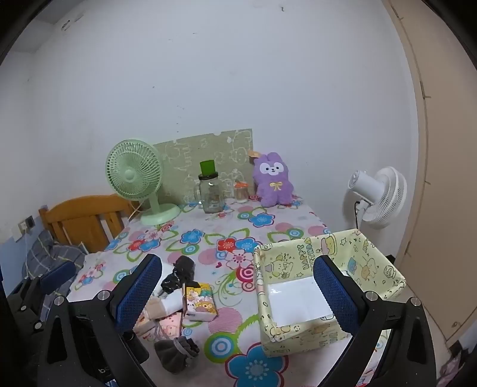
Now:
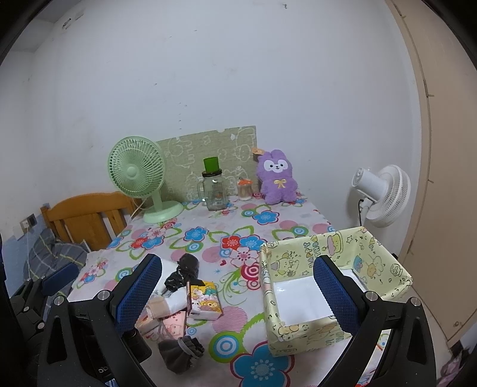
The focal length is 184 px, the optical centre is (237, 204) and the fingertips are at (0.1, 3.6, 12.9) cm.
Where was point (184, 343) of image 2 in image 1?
[180, 343]
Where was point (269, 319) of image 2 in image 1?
[262, 320]
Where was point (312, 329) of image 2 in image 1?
[304, 330]
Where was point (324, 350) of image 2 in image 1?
[320, 351]
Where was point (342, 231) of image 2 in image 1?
[336, 234]
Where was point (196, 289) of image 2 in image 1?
[191, 291]
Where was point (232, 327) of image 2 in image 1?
[227, 327]
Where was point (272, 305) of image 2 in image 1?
[264, 306]
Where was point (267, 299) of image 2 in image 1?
[260, 300]
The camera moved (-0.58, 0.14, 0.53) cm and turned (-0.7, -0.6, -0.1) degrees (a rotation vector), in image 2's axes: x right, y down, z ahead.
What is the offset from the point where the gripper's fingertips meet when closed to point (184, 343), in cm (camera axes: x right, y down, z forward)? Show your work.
Match in image 1: (180, 343)
Lens distortion: too large to triangulate
Depth ≈ 18.2 cm
Right of the camera ≈ -6.8 cm
Down from the camera ≈ 18.2 cm
Offset = (right, down, depth) − fingertips = (-6.8, 18.2, 18.2) − (0.1, 3.6, 12.9) = (-6.9, 14.6, 5.3) cm
Between the fingers? no
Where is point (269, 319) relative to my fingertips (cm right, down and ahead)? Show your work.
Match in image 1: (262, 320)
Lens distortion: too large to triangulate
Depth ≈ 16.0 cm
Right of the camera ≈ 3.4 cm
Down from the camera ≈ 11.9 cm
Offset = (right, down, depth) − fingertips = (3.4, 11.9, 16.0) − (0.1, 3.6, 12.9) = (3.3, 8.3, 3.1) cm
Between the fingers? no
